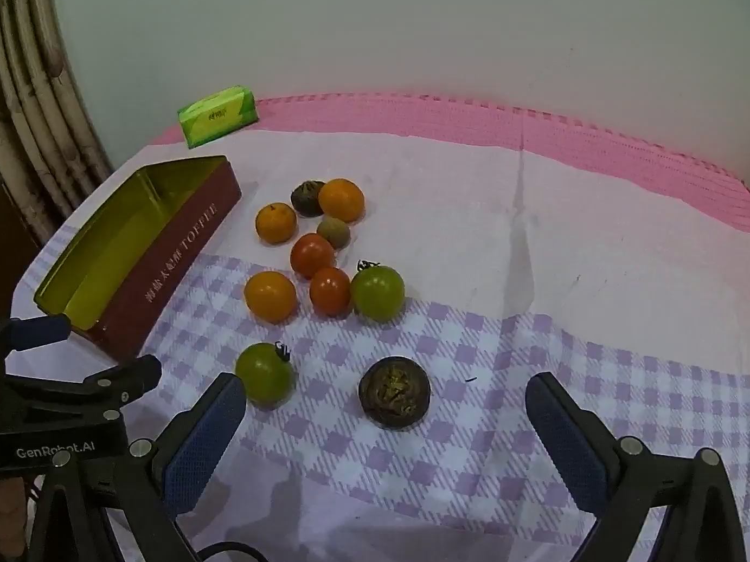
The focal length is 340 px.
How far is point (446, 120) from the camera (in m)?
0.425
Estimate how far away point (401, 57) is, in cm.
45.3
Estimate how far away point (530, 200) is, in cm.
29.3
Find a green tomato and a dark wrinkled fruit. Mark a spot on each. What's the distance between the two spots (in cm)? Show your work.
Green tomato: at (264, 374), depth: about 17.2 cm
Dark wrinkled fruit: at (395, 392), depth: about 16.7 cm
Offset in the image plane: about 7.2 cm
Depth offset = 17.2 - 16.7 = 0.5 cm
Distance = sqrt(offset in the image plane^2 + depth offset^2) = sqrt(7.2^2 + 0.5^2) = 7.2 cm
